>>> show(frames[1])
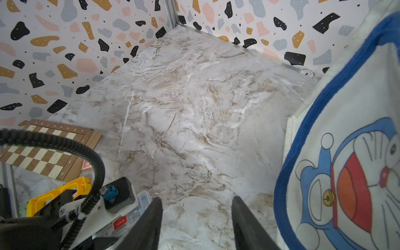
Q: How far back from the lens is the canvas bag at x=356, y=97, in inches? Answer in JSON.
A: {"estimate_in": 5.3}
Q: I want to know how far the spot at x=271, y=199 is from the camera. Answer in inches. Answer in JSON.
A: {"estimate_in": 9.9}
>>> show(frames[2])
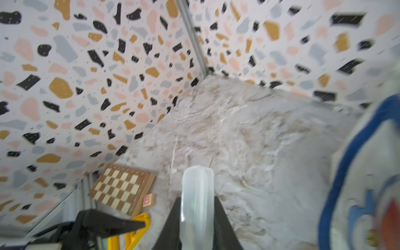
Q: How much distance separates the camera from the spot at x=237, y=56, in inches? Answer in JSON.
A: {"estimate_in": 22.3}
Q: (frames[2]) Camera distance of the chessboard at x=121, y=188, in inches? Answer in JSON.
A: {"estimate_in": 18.4}
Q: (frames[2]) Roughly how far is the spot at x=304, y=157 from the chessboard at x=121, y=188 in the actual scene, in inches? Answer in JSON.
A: {"estimate_in": 21.5}
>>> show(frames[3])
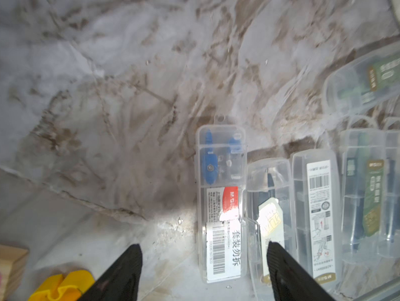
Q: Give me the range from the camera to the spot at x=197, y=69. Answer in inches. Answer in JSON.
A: {"estimate_in": 5.7}
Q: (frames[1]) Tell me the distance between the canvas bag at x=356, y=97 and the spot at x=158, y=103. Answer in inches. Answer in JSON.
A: {"estimate_in": 15.2}
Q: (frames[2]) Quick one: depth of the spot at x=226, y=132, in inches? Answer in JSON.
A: {"estimate_in": 19.0}
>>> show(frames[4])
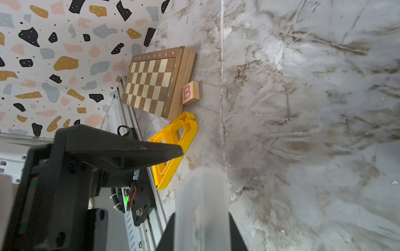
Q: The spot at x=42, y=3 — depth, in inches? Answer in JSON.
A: {"estimate_in": 17.4}
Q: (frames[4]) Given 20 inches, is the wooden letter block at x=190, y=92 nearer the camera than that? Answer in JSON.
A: {"estimate": true}
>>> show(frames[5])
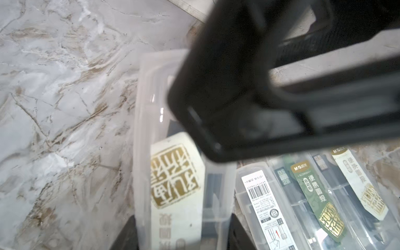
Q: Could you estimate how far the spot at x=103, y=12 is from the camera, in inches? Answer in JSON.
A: {"estimate_in": 11.1}
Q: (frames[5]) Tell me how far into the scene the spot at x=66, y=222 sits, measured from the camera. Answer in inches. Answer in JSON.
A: {"estimate_in": 6.9}
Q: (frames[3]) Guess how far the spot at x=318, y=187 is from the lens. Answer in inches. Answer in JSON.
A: {"estimate_in": 6.1}
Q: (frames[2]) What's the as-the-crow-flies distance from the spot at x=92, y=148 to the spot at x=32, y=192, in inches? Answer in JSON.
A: {"estimate_in": 9.4}
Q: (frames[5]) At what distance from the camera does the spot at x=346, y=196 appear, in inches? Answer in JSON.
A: {"estimate_in": 7.7}
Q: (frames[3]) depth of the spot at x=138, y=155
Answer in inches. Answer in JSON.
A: {"estimate_in": 5.6}
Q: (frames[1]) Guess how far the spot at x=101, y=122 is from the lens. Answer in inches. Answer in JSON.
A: {"estimate_in": 16.0}
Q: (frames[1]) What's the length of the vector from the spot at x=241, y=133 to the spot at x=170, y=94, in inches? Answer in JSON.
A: {"estimate_in": 9.1}
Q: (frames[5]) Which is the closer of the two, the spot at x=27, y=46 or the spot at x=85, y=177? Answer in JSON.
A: {"estimate": "spot at x=85, y=177"}
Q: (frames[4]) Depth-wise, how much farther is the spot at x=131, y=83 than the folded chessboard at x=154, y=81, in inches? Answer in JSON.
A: {"estimate_in": 3.6}
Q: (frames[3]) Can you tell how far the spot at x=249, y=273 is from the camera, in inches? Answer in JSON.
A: {"estimate_in": 6.5}
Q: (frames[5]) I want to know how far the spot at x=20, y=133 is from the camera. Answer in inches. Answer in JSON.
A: {"estimate_in": 7.9}
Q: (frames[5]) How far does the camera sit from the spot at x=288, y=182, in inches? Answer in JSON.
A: {"estimate_in": 7.9}
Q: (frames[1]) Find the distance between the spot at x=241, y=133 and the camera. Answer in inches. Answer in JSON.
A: {"estimate_in": 12.7}
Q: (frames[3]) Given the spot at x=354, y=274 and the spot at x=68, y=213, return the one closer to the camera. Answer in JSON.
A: {"estimate": "spot at x=68, y=213"}
